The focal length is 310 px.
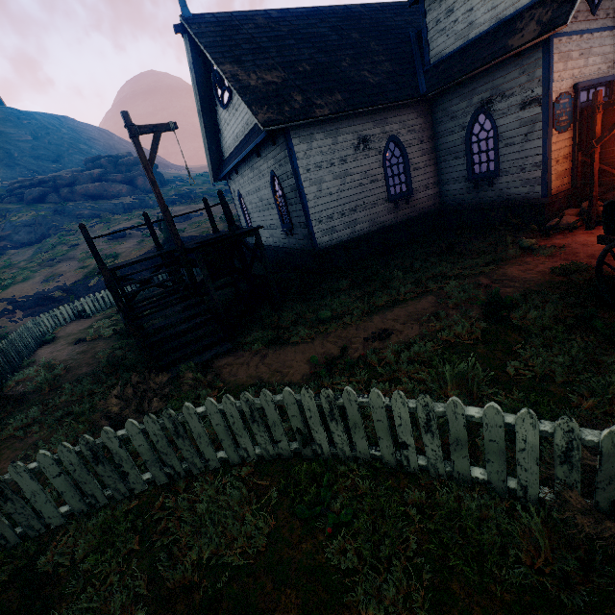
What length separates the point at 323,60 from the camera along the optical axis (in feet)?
36.7

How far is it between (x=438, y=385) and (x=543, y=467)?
1477mm

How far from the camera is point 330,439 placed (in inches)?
147

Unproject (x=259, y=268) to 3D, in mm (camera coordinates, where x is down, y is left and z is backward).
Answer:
(-1930, 2359, -15250)

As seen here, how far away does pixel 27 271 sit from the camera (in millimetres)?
22328

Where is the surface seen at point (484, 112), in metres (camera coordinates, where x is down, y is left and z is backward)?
(-6.23, -5.68, -9.84)

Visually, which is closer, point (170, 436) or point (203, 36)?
point (170, 436)

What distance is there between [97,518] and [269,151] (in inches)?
439

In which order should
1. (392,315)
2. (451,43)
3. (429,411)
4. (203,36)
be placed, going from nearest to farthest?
(429,411) < (392,315) < (451,43) < (203,36)

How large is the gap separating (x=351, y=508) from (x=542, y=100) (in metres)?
11.2

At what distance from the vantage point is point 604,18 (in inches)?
341

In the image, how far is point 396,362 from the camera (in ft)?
16.8

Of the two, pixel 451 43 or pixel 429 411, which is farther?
pixel 451 43

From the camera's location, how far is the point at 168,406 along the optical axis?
17.6 ft

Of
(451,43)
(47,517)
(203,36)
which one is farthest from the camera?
(203,36)

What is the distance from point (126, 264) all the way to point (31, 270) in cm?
2175

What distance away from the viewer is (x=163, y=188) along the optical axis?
45.1 m

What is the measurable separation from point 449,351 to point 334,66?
1119 cm

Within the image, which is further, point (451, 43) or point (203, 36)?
point (203, 36)

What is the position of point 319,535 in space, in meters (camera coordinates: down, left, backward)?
(2.15, -0.11, -2.89)

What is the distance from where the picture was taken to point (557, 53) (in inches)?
320

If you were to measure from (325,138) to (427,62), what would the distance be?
4.97 metres

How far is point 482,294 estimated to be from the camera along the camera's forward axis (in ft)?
21.1
